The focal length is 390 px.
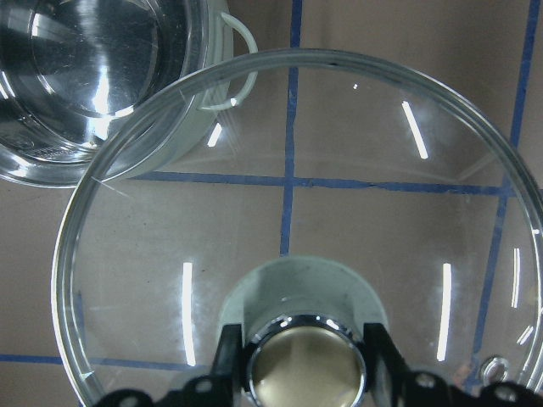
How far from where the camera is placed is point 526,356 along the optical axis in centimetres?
20.3

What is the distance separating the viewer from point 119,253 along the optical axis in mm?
454

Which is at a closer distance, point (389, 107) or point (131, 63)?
point (131, 63)

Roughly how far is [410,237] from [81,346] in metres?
0.354

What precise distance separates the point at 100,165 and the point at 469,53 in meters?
0.379

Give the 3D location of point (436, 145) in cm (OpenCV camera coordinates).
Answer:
(17.5, -6.2, 42.3)

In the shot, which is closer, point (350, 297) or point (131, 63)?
point (350, 297)

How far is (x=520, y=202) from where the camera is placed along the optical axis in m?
0.190

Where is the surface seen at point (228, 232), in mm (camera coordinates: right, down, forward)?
(-51, 33, 450)

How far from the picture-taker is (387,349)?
131 millimetres

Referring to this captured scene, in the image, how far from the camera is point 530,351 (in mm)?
202

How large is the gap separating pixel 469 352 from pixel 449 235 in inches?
5.96

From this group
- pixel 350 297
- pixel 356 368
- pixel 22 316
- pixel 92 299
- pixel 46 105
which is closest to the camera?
pixel 356 368

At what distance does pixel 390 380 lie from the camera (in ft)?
0.387

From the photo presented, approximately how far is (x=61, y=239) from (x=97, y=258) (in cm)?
27.9

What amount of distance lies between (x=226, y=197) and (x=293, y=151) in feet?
0.300

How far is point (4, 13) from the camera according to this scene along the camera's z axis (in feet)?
1.170

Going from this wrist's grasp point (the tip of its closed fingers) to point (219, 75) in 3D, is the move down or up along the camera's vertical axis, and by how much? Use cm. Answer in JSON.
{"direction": "up", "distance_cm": 11.8}

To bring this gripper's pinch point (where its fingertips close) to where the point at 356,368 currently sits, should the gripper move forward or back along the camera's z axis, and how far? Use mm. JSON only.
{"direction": "back", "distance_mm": 22}

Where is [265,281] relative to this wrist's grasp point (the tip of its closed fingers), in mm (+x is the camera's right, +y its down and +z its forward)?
(-15, -26, 2)

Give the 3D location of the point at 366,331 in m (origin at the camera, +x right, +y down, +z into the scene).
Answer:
(0.035, 0.049, 0.150)

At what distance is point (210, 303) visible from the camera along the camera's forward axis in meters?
0.461

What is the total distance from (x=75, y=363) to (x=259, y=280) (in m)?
0.108

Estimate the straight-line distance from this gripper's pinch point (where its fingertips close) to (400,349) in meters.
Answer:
0.365

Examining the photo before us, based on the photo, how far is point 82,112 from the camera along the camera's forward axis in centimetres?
39.7

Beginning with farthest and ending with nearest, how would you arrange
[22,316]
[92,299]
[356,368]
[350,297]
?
[22,316] > [92,299] > [350,297] > [356,368]
